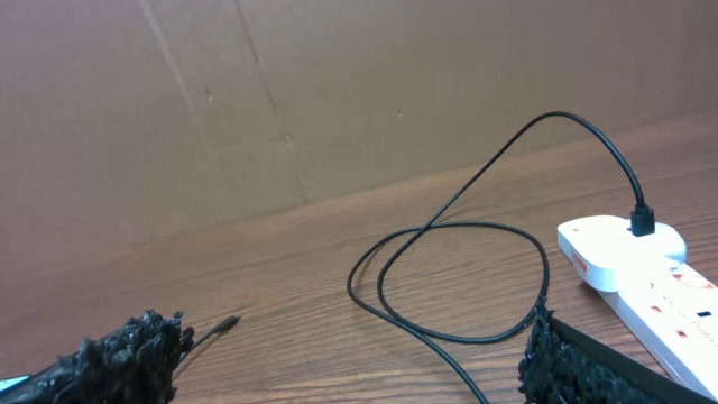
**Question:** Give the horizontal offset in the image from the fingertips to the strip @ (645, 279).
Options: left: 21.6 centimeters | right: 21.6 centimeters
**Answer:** right: 21.6 centimeters

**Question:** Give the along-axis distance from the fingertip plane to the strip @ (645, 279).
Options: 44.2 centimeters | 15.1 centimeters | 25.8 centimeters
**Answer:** 15.1 centimeters

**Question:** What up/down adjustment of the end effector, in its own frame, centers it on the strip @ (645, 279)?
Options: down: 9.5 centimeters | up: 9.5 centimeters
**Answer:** down: 9.5 centimeters

